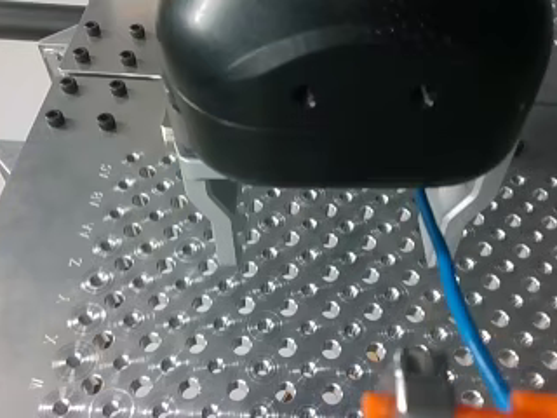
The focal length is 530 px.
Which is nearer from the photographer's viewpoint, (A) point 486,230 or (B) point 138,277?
(B) point 138,277

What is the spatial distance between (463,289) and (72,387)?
18.2cm

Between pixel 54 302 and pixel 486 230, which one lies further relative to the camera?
pixel 486 230

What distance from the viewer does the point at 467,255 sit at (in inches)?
10.54

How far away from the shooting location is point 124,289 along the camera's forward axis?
24.9cm

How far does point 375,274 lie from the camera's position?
0.261 meters

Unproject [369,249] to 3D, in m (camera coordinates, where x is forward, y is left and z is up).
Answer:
(0.268, -0.047, -0.021)

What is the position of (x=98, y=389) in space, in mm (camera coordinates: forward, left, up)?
(220, 75, -75)

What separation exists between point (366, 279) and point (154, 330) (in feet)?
0.339

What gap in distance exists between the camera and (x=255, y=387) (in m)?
0.222

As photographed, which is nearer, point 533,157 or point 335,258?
point 335,258

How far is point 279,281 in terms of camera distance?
255 millimetres

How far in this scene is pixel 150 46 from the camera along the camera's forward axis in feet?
1.197

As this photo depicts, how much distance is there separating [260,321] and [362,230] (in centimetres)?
7.4

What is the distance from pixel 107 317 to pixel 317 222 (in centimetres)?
11.3

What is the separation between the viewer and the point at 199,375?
0.225m

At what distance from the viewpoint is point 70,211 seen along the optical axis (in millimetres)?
277

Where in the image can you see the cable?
(451, 296)
